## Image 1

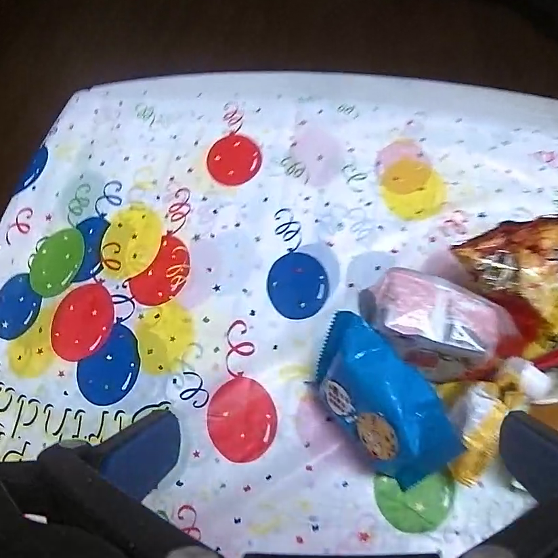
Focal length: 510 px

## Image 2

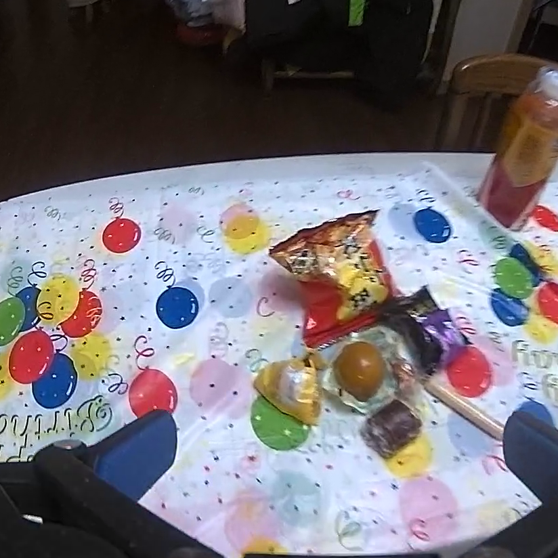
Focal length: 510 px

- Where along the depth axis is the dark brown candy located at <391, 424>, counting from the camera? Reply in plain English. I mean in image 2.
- It's roughly 36 centimetres from the lens.
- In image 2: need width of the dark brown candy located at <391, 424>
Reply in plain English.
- I'd say 4 centimetres.
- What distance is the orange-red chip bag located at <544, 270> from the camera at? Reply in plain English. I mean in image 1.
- 25 centimetres, roughly.
